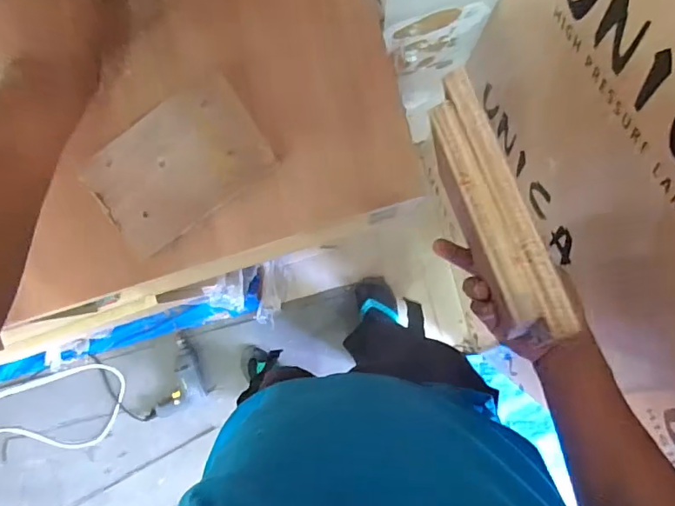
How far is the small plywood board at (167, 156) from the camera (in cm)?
55.1
